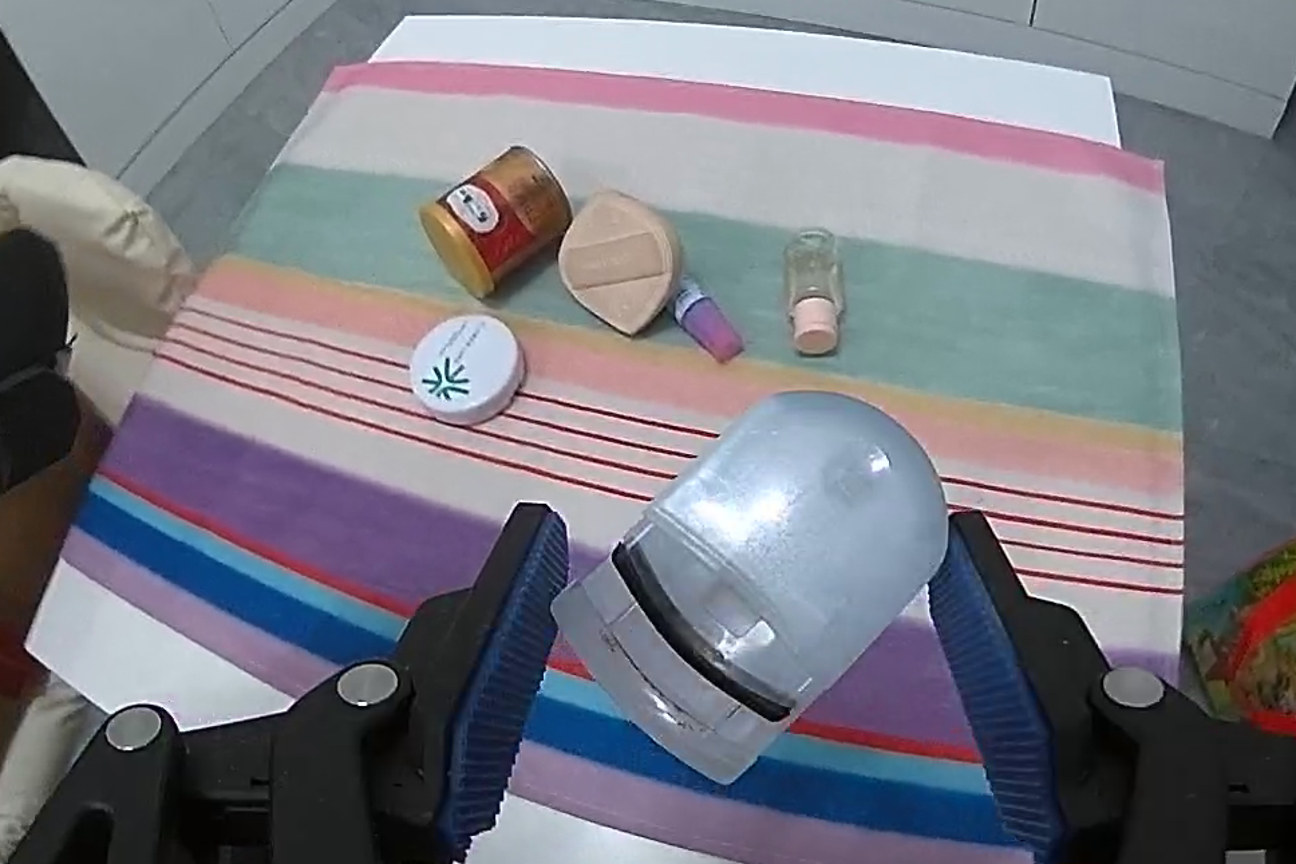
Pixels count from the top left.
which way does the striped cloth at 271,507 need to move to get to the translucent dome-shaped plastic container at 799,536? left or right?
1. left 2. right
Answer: 2
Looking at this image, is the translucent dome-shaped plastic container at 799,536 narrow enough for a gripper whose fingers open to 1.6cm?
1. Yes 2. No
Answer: 2
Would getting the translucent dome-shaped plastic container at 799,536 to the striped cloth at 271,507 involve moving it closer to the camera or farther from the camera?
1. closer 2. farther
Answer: 2
